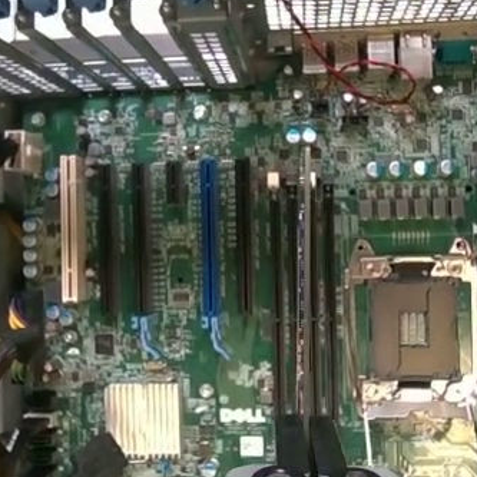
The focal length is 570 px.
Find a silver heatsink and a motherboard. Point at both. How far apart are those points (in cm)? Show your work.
Silver heatsink: at (142, 418), depth ≈ 32.8 cm
Motherboard: at (161, 343), depth ≈ 33.7 cm
Difference in the image plane ≈ 4.4 cm
Depth difference = 33.7 − 32.8 = 0.9 cm
Distance = √(difference in the image plane² + depth difference²) = √(4.4² + 0.9²) = 4.5 cm
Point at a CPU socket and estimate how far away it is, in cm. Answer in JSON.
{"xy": [414, 328], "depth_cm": 32.4}
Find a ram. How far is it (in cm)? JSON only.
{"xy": [302, 285], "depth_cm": 32.8}
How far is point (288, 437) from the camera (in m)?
0.12
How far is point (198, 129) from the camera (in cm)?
33.8
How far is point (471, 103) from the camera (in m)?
0.33
